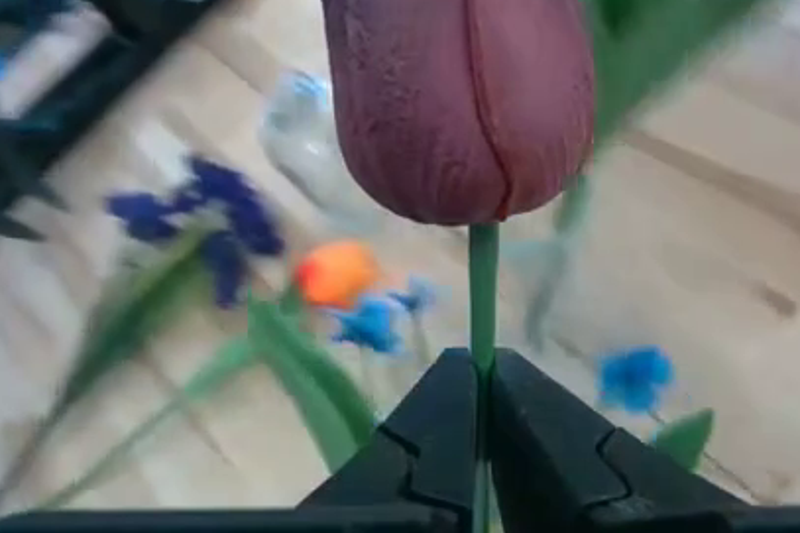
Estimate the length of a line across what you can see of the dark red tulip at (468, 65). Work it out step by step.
Real span ≈ 3.7 cm
Edges: (333, 80), (591, 53)
Span in pixels = sqrt((591 - 333)^2 + (80 - 53)^2) = 259 px
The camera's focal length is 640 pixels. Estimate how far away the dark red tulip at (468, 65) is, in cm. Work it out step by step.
Depth = focal length * real span / span in pixels = 640 * 3.7 / 259 = 9.1 cm
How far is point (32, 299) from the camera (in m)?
0.487
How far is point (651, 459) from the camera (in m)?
0.067
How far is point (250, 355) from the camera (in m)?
0.399
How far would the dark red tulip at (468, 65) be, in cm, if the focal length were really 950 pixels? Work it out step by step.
Depth = focal length * real span / span in pixels = 950 * 3.7 / 259 = 13.6 cm
